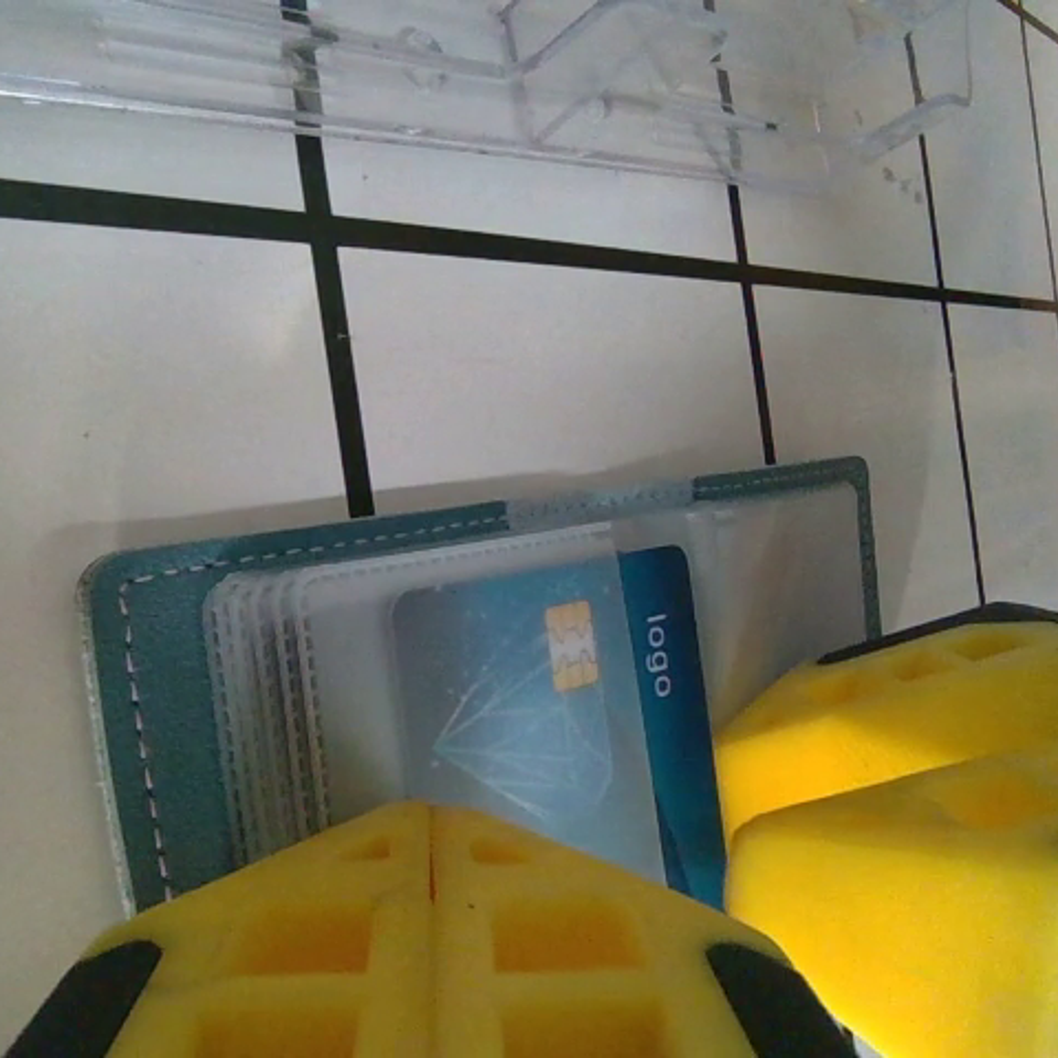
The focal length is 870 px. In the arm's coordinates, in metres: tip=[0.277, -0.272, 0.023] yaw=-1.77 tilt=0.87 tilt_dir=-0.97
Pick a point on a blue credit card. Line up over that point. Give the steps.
Blue credit card: pixel (545, 706)
Where the gripper would land: (342, 828)
Error right in the picture: about 0.023 m
Error up in the picture: about 0.015 m
Picture right, in the arm's axes = (cos(yaw), sin(yaw)) = (cos(-1.77), sin(-1.77)) = (-0.198, -0.980)
Picture up, in the arm's axes = (-sin(yaw), cos(yaw)) = (0.980, -0.198)
Move = error right * picture right + error up * picture up = 0.023 * (-0.198, -0.980) + 0.015 * (0.980, -0.198) = (0.010, -0.026) m
Target = tip + move = (0.277, -0.272) + (0.010, -0.026) = (0.287, -0.298) m
Length of the move = sqrt(0.010^2 + (-0.026)^2) = 0.028 m
Already lined up (within 0.02 m)? 0.028 >= 0.02, so no
